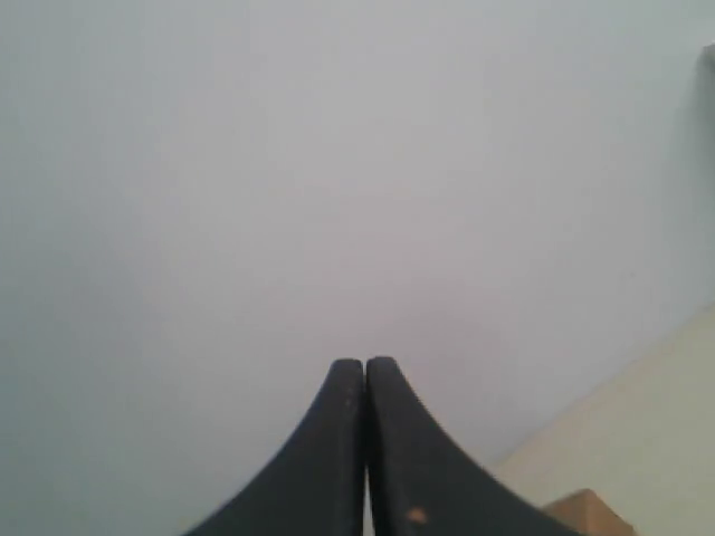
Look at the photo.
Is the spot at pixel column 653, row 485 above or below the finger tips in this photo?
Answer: below
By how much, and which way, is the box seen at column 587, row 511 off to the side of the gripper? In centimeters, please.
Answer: 15 right
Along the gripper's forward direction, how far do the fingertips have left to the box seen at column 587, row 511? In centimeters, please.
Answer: 17
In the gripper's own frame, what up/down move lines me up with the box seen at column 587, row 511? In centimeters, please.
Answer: 21 down
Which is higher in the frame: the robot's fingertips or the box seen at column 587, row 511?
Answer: the robot's fingertips
